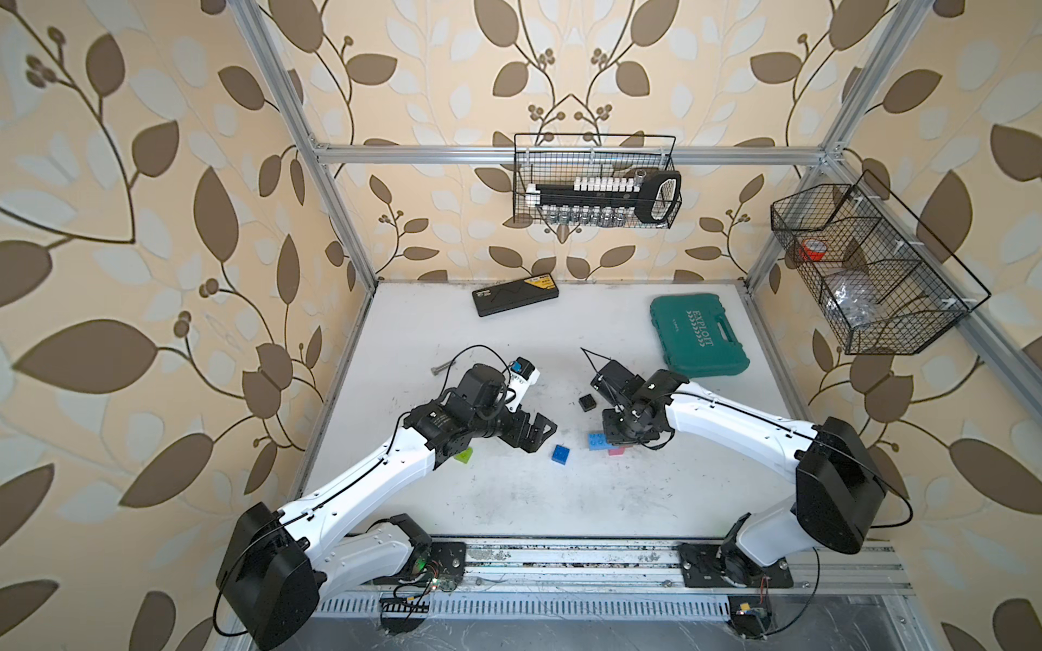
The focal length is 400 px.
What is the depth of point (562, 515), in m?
0.819
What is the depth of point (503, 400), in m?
0.724
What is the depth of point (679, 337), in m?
1.041
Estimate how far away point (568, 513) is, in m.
0.821
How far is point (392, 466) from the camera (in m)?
0.503
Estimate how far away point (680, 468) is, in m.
0.873
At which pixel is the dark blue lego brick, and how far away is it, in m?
(559, 454), 0.878 m
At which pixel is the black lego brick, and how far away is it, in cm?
(586, 403), 95.0 cm
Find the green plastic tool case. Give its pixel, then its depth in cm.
(696, 333), 104.0 cm
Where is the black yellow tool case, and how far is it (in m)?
(498, 297), 1.169 m
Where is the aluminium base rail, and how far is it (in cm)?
(523, 567), 76.6 cm
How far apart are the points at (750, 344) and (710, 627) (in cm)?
67.0
